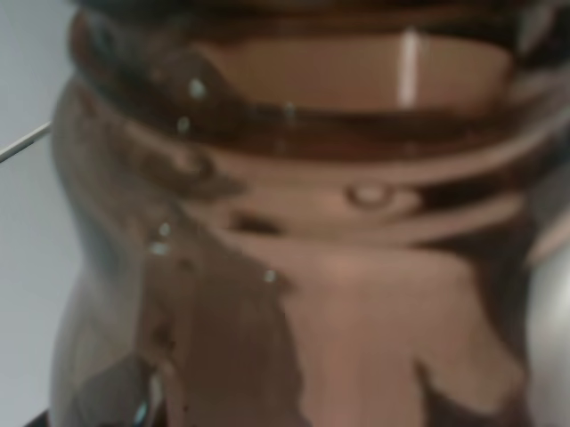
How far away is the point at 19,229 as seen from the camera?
0.41 meters
